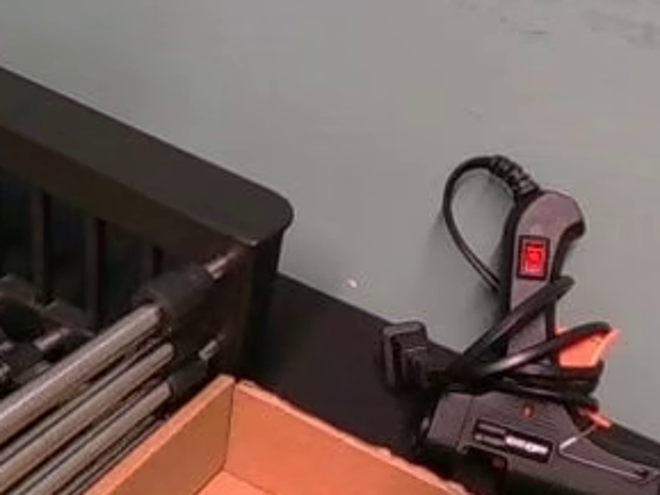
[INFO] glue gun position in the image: column 544, row 409
